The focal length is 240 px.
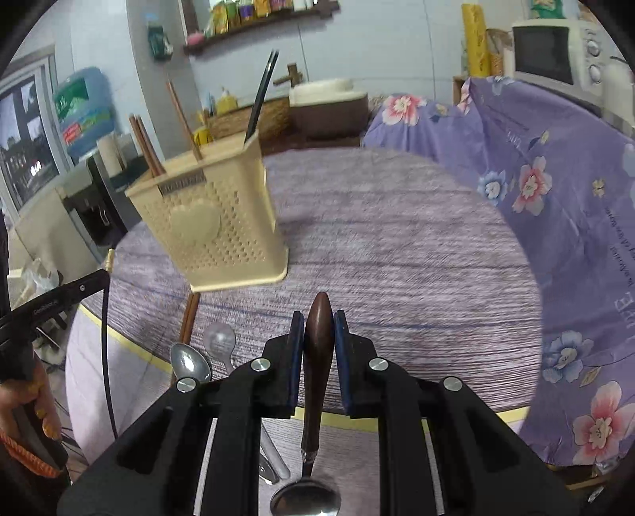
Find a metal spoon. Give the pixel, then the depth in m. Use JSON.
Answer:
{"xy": [189, 363], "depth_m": 0.190}

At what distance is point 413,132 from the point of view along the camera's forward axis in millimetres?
594

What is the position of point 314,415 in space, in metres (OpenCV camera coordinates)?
(-0.002, 0.083, 0.108)

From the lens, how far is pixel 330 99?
1.889 feet

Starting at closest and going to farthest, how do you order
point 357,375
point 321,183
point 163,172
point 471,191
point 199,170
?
point 357,375
point 199,170
point 163,172
point 471,191
point 321,183

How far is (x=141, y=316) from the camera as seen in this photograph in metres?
0.265

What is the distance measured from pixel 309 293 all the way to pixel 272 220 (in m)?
0.086

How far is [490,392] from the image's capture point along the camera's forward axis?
137 millimetres

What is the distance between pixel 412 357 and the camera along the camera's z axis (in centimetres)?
18.1

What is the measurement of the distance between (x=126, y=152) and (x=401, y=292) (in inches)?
45.64

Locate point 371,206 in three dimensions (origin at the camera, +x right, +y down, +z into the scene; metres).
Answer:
(0.080, -0.075, 0.355)

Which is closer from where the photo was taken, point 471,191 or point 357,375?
point 357,375

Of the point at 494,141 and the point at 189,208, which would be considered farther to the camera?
the point at 494,141

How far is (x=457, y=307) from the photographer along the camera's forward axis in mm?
205

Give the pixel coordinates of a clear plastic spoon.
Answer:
(220, 341)

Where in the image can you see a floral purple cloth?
[555, 178]

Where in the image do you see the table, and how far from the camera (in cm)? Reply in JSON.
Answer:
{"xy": [397, 246], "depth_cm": 28.2}

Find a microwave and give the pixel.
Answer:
[555,52]

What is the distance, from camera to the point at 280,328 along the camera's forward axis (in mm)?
228

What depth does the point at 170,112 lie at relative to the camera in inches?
31.80

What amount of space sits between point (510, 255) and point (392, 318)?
180 millimetres

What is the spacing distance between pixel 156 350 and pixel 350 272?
244 millimetres
